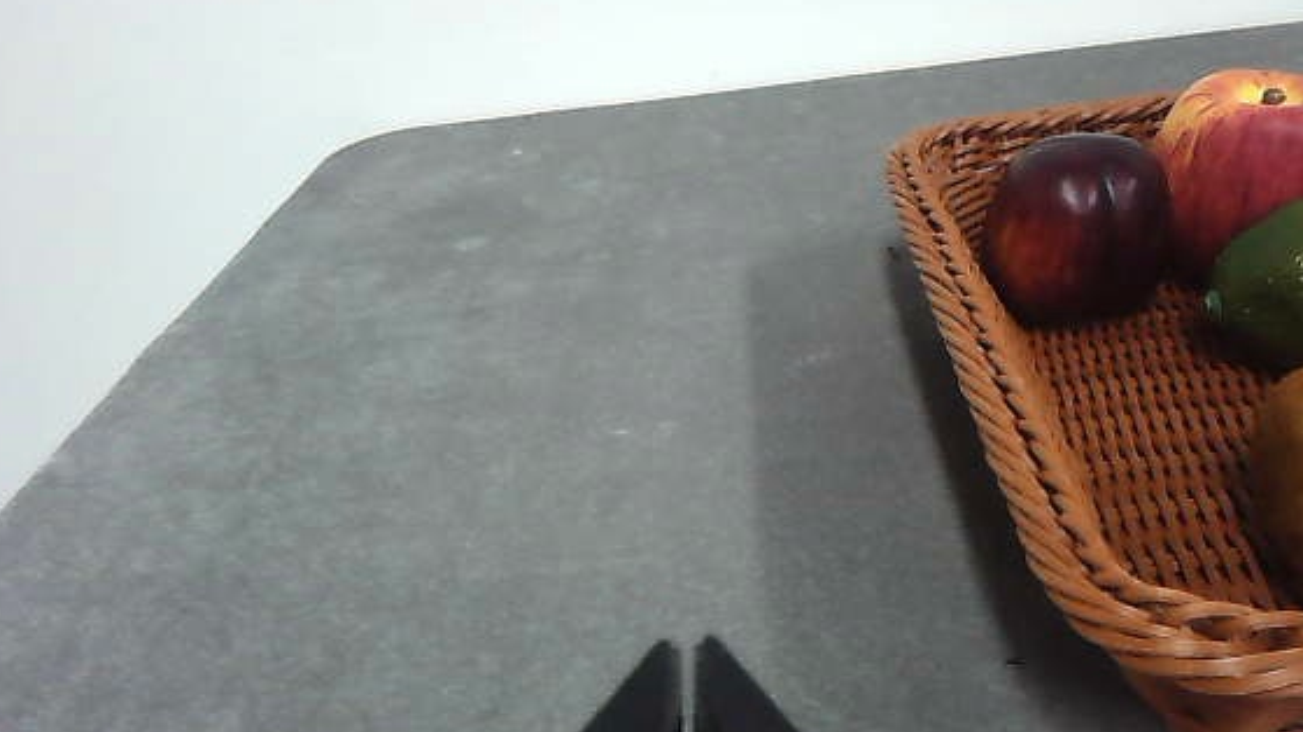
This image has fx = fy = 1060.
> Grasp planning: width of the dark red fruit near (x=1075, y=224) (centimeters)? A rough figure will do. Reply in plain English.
A gripper closing on the dark red fruit near (x=1075, y=224) needs an opening of about 6 cm.
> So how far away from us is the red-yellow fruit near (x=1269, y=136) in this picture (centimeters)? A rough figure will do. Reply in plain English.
The estimated depth of the red-yellow fruit near (x=1269, y=136) from the camera is 34 cm.
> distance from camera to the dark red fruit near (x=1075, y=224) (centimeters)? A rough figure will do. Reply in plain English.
From where the picture was taken, the dark red fruit near (x=1075, y=224) is about 35 cm away.
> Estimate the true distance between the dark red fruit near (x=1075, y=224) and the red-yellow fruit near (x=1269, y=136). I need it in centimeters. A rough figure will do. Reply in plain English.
Measured in 3D, the distance from the dark red fruit near (x=1075, y=224) to the red-yellow fruit near (x=1269, y=136) is 7 cm.
